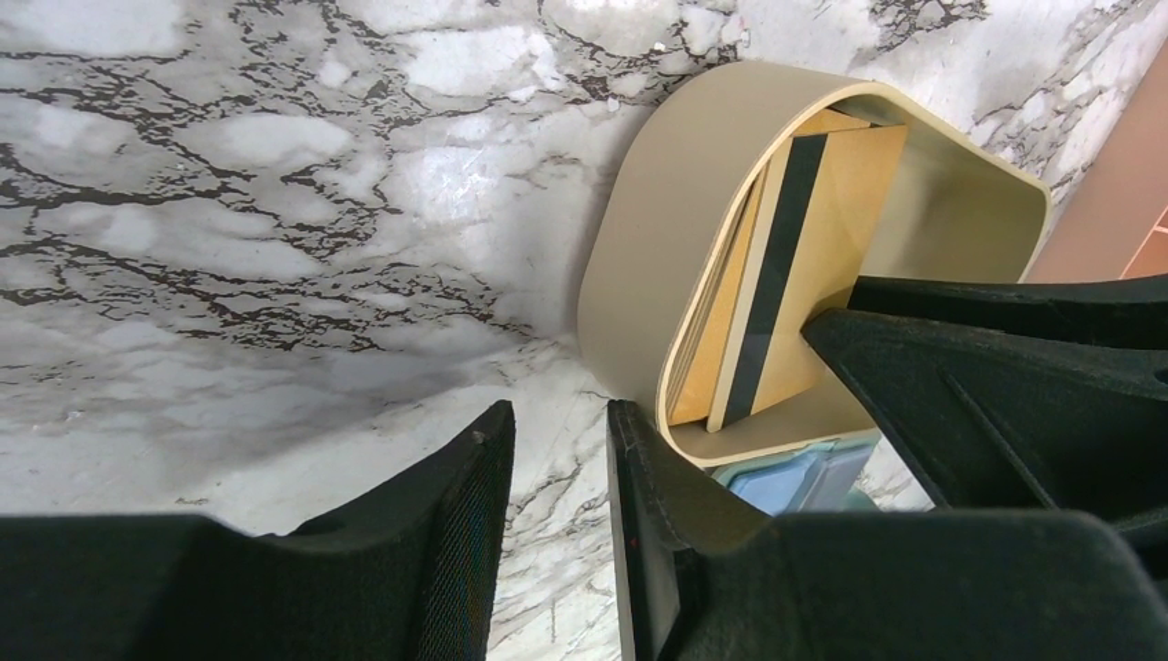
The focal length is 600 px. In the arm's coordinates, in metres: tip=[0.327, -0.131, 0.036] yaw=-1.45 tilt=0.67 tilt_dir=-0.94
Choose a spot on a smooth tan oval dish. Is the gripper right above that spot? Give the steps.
Smooth tan oval dish: at (967, 205)
Where the gripper would land: (513, 366)
Error right in the image ≈ 0.179 m
Error up in the image ≈ 0.020 m
Image right, in the arm's axes = (cos(yaw), sin(yaw)) = (cos(-1.45), sin(-1.45)) = (0.121, -0.993)
Image up, in the arm's axes = (-sin(yaw), cos(yaw)) = (0.993, 0.121)
Move = error right × image right + error up × image up = 0.179 × (0.121, -0.993) + 0.020 × (0.993, 0.121) = (0.042, -0.175) m
Target = tip + move = (0.327, -0.131) + (0.042, -0.175) = (0.369, -0.306) m
Length of the move = √(0.042² + (-0.175)²) = 0.180 m
Lined up (within 0.02 m)? 0.180 ≥ 0.02, so no
